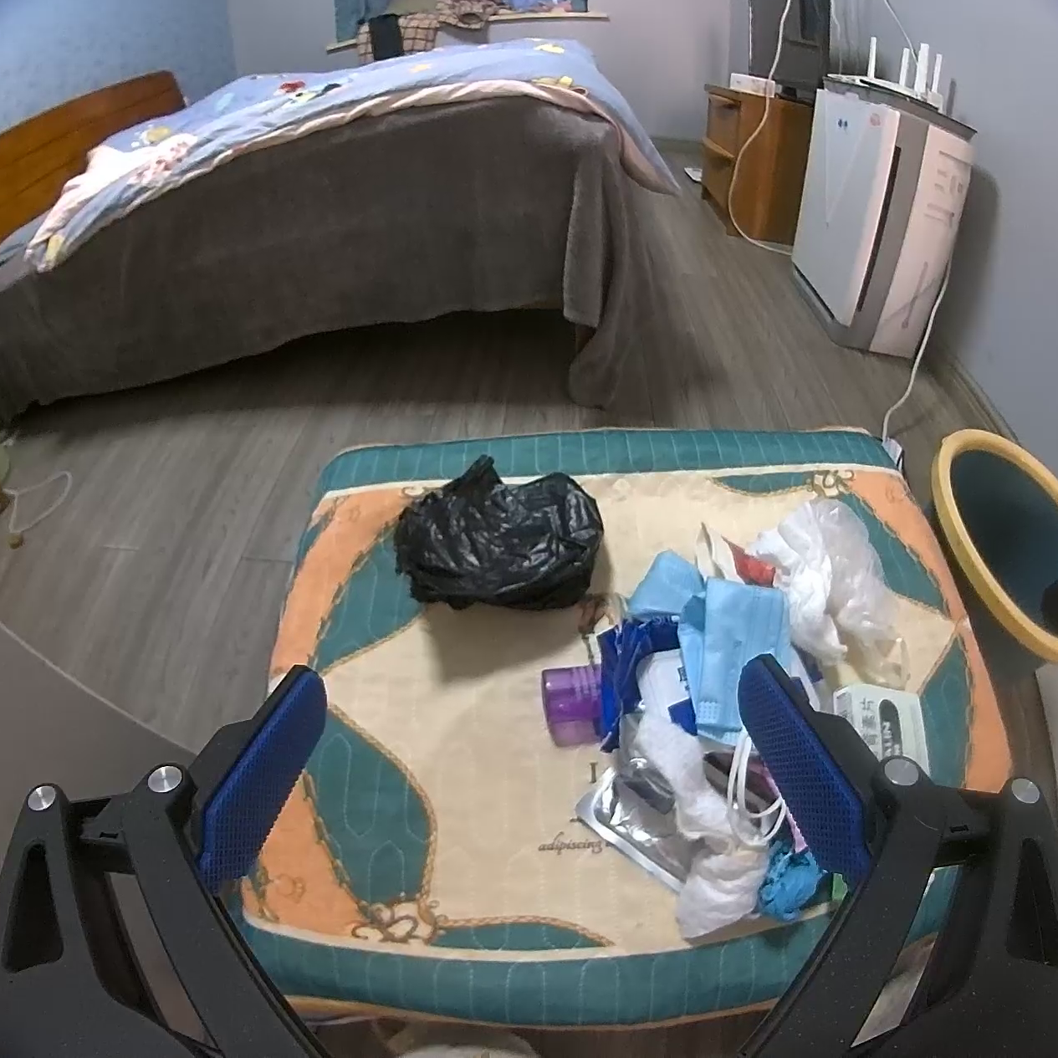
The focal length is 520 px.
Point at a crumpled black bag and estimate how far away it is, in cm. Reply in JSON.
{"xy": [496, 540], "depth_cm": 34.1}
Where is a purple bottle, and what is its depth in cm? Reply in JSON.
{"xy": [575, 704], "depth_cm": 27.4}
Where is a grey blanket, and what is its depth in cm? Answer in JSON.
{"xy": [301, 222], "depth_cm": 66.9}
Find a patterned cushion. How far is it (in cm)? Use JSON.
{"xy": [358, 774], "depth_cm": 27.1}
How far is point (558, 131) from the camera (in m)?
0.555
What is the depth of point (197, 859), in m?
0.052
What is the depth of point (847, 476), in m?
0.388
